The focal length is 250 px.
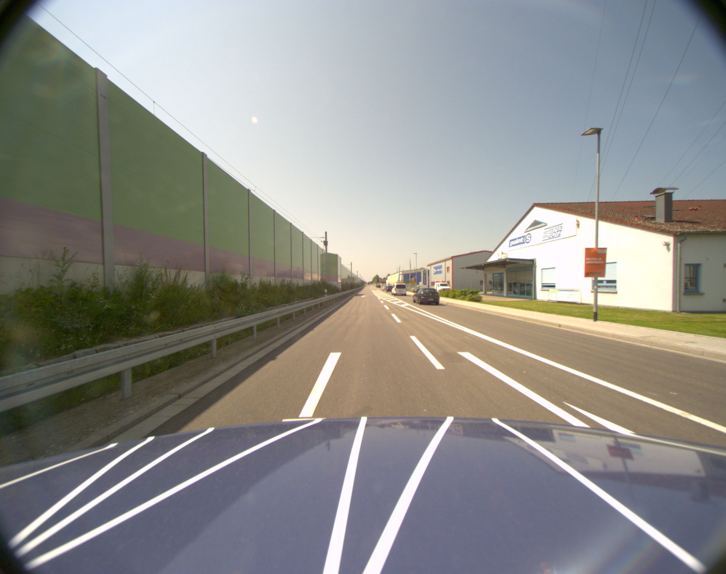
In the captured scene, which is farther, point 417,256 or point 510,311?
point 417,256

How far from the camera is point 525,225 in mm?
24565

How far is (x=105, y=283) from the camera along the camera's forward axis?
6117 millimetres

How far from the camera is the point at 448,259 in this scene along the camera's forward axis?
56.5 m

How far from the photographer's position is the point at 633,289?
1459 centimetres

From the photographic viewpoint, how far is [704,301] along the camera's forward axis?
42.0 feet

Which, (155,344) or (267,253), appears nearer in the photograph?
(155,344)

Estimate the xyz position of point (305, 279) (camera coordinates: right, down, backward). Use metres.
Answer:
(-5.81, -1.08, -25.10)

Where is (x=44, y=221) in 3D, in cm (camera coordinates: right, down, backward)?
(-627, -134, -500)

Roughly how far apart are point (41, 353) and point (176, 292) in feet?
13.6

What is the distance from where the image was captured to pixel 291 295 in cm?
1736

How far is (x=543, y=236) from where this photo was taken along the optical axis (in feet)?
72.3

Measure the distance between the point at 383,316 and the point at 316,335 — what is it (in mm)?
5274

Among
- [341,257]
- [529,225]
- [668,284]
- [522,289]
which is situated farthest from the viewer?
[341,257]

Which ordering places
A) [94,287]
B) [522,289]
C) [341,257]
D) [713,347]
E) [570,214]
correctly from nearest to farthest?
[94,287] < [713,347] < [570,214] < [522,289] < [341,257]

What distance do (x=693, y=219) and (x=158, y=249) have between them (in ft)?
91.0

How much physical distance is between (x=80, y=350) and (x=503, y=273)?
113 ft

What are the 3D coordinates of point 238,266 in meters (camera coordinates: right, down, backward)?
(-6.14, -1.14, -12.38)

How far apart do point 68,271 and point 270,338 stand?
15.8ft

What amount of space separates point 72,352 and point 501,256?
31.6 m

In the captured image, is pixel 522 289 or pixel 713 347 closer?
pixel 713 347

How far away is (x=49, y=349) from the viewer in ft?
13.9

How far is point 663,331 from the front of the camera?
8518mm
